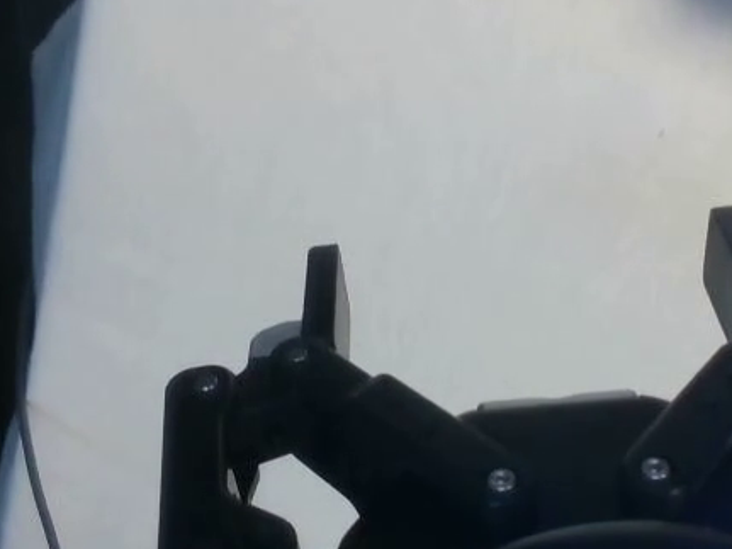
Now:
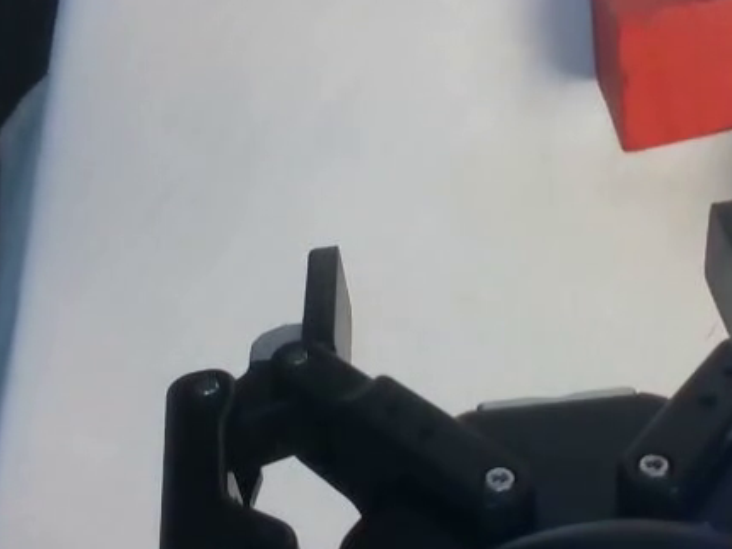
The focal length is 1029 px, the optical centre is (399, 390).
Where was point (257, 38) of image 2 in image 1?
out of view
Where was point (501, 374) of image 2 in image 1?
[482, 182]
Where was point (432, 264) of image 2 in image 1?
[419, 67]
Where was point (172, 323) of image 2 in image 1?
[199, 129]
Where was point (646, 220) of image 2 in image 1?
[598, 21]
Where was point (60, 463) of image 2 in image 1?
[101, 276]
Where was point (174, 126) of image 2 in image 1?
out of view
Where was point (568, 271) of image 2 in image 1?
[535, 73]
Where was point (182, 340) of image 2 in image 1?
[207, 147]
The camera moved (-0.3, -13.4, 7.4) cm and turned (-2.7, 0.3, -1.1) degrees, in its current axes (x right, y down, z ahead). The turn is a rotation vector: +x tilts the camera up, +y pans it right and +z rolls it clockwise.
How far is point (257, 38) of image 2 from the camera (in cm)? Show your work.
In image 1: out of view, so can't triangulate
Depth by eye ≈ 36.8 cm
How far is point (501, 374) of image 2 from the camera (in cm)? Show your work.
In image 1: (482, 182)
Lens distortion: small
Corrected for the turn = (482, 182) rotated by (2.7, -0.3, 1.1) degrees = (482, 133)
Disparity in y = 133 - 374 = -241 px
Pixels from centre = 133 - 390 = -257 px
Depth = (focal length * move down - pixels from centre * move ahead) / disparity = (1029 * (-13.4) - (-257) * 7.4) / (-241) = (-13788.6 - (-1901.8)) / (-241) = -11886.8 / (-241) = 49.3 cm
